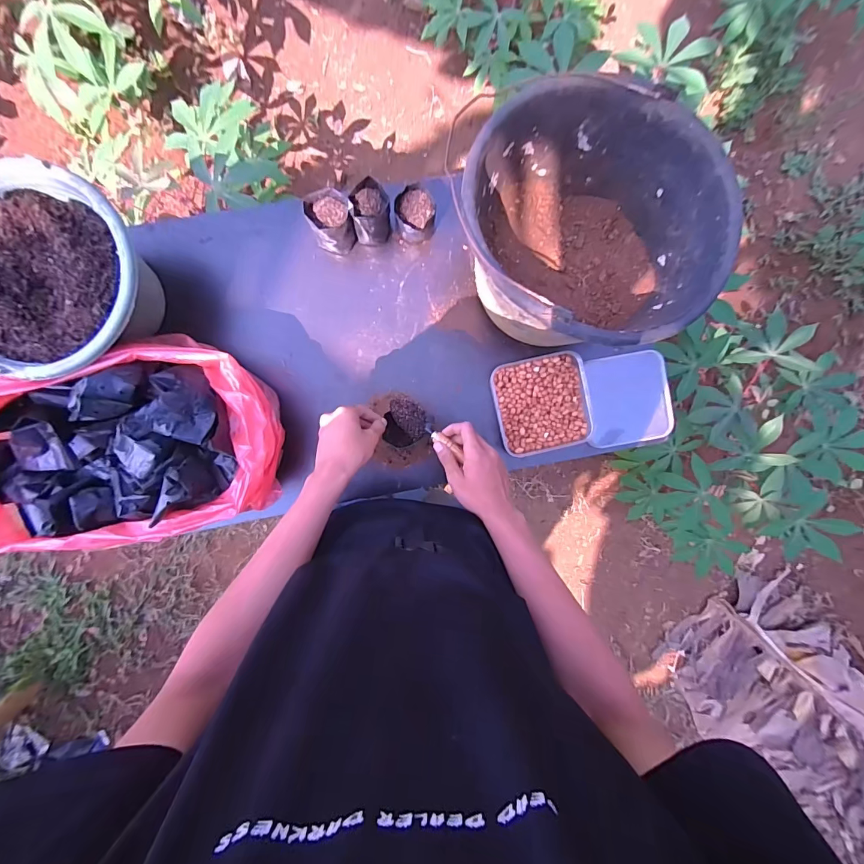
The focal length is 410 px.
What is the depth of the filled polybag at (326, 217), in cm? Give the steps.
Edge pixels: (325, 188), (342, 255)
True size ≈ 10.5 cm
Apparent size = √((342 − 325)² + (255 − 188)²) = 69 px
Distance = focal length × true size / apparent size = 410 × 10.5 / 69 = 62.4 cm
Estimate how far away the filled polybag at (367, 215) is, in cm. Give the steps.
Edge pixels: (366, 176), (377, 246)
True size ≈ 10.8 cm
Apparent size = √((377 − 366)² + (246 − 176)²) = 71 px
Distance = focal length × true size / apparent size = 410 × 10.8 / 71 = 62.4 cm
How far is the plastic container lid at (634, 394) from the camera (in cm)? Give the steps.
Edge pixels: (630, 352), (629, 448)
True size ≈ 15.9 cm
Apparent size = √((630 − 629)² + (448 − 352)²) = 96 px
Distance = focal length × true size / apparent size = 410 × 15.9 / 96 = 67.9 cm
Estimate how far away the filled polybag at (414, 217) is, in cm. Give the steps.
Edge pixels: (414, 183), (414, 243)
True size ≈ 9.4 cm
Apparent size = 243 − 183 = 60 px
Distance = focal length × true size / apparent size = 410 × 9.4 / 60 = 64.2 cm
